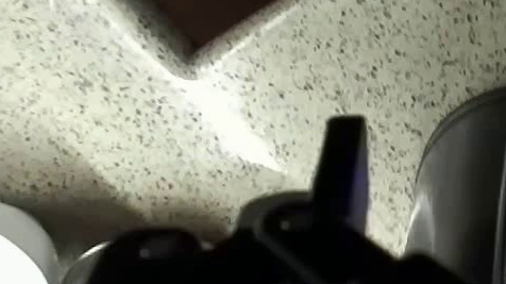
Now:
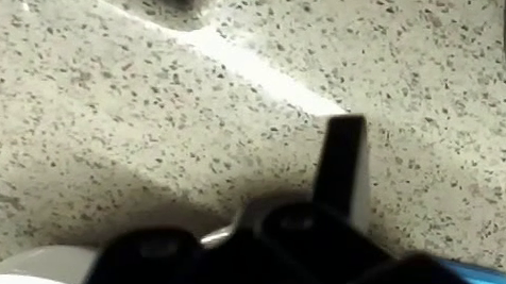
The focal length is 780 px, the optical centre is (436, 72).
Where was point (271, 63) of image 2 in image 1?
[238, 123]
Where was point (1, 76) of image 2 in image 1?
[19, 60]
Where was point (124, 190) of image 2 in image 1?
[77, 178]
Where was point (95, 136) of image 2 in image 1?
[73, 129]
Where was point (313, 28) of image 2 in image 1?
[280, 110]
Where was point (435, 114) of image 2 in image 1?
hidden
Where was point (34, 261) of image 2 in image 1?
out of view
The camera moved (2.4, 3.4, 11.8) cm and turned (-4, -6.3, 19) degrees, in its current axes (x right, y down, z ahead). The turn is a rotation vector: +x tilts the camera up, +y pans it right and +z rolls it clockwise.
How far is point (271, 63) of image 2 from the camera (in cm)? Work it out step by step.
Match in image 1: (238, 123)
Lens distortion: small
With the camera's turn undone = (238, 123) rotated by (4, 6.3, -19) degrees = (344, 115)
Parallax in x = 344 − 271 = 73 px
Pixels from centre = 344 − 436 = -92 px
Depth = (focal length × move right − pixels from centre × move ahead) ÷ parallax = (780 × 2.4 − (-92) × 11.8) ÷ 73 = (1872 − (-1085.6)) ÷ 73 = 2957.6 ÷ 73 = 40.5 cm
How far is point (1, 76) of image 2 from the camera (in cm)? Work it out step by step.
Match in image 1: (19, 60)
Lens distortion: small
With the camera's turn undone = (19, 60) rotated by (4, 6.3, -19) degrees = (132, 124)
Parallax in x = 132 − 1 = 131 px
Pixels from centre = 132 − 436 = -304 px
Depth = (focal length × move right − pixels from centre × move ahead) ÷ parallax = (780 × 2.4 − (-304) × 11.8) ÷ 131 = (1872 − (-3587.2)) ÷ 131 = 5459.2 ÷ 131 = 41.7 cm
